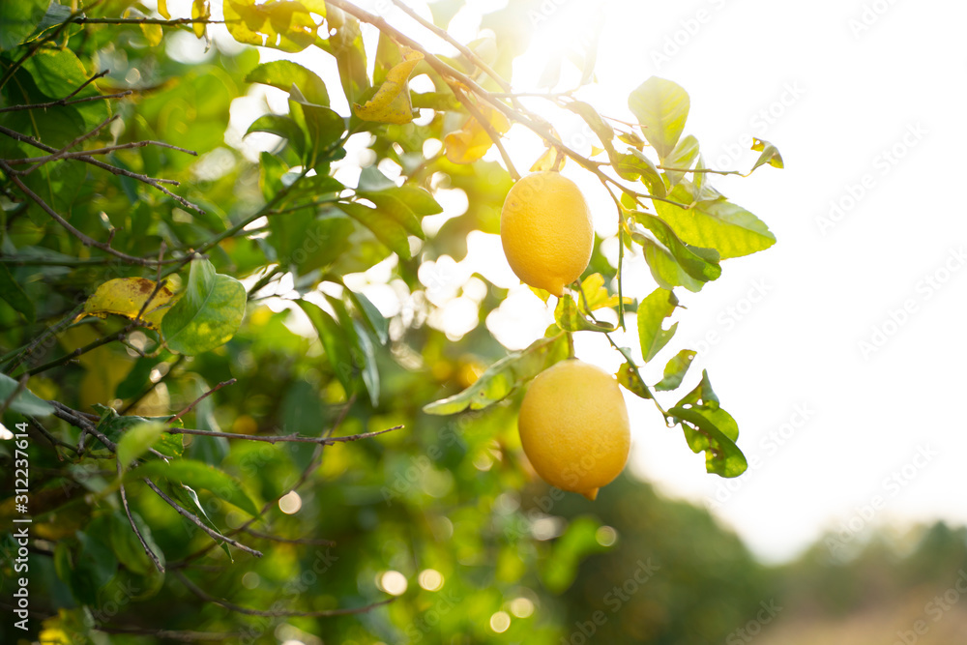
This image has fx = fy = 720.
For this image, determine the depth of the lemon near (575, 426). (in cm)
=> 44.1 centimeters.
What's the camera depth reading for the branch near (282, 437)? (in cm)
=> 36.4 centimeters.
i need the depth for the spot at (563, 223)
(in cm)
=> 42.1 centimeters.
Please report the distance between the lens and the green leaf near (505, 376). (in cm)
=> 48.6 centimeters.
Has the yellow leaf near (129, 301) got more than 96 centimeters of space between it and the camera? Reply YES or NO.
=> NO.
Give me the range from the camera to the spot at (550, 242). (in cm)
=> 42.0 centimeters.
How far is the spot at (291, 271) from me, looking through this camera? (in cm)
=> 59.7 centimeters.
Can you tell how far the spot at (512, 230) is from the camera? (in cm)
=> 43.0 centimeters.
